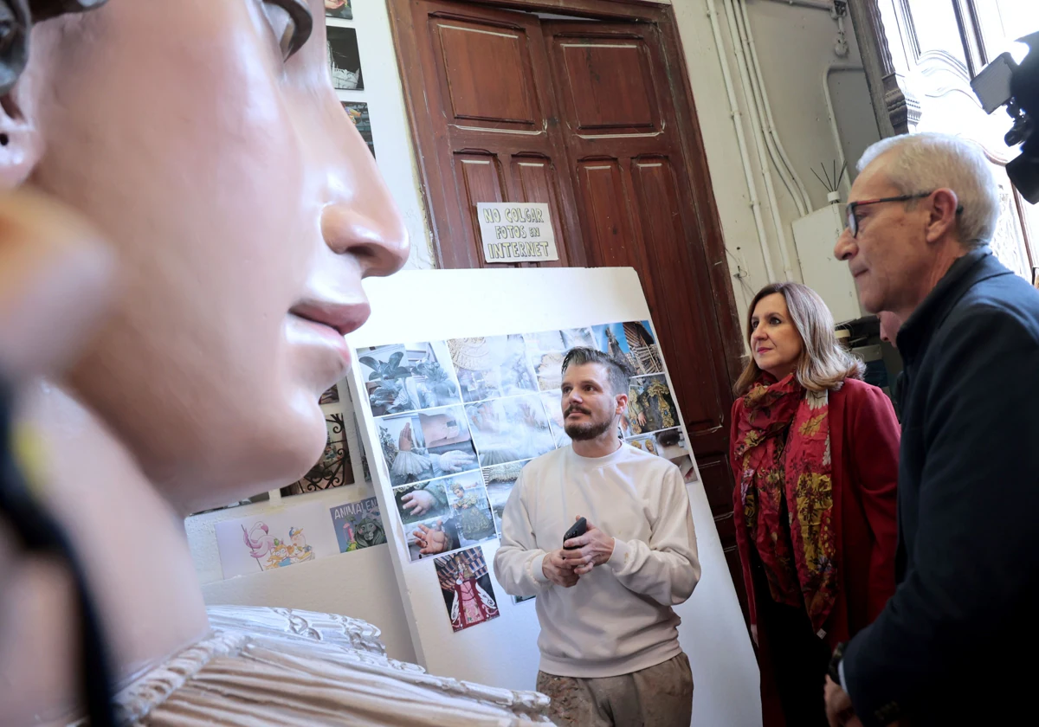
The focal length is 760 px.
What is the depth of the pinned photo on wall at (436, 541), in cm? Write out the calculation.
Opposite edges: (407, 543), (458, 532)
Physical size ≈ 14.3 cm
Size in pixels = √((458 - 407)² + (543 - 532)²) = 52 px
Depth = focal length · physical size / size in pixels = 760 · 14.3 / 52 = 209.0 cm
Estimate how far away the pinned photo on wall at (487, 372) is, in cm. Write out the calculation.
Opposite edges: (456, 371), (528, 359)
Physical size ≈ 23.0 cm
Size in pixels = √((528 - 456)² + (371 - 359)²) = 73 px
Depth = focal length · physical size / size in pixels = 760 · 23.0 / 73 = 239.5 cm
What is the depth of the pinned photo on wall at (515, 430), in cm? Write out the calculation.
Opposite edges: (472, 437), (548, 423)
Physical size ≈ 23.8 cm
Size in pixels = √((548 - 472)² + (437 - 423)²) = 77 px
Depth = focal length · physical size / size in pixels = 760 · 23.8 / 77 = 234.9 cm
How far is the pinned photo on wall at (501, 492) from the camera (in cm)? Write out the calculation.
Opposite edges: (526, 460), (496, 533)
Physical size ≈ 23.4 cm
Size in pixels = √((526 - 496)² + (533 - 460)²) = 79 px
Depth = focal length · physical size / size in pixels = 760 · 23.4 / 79 = 225.1 cm
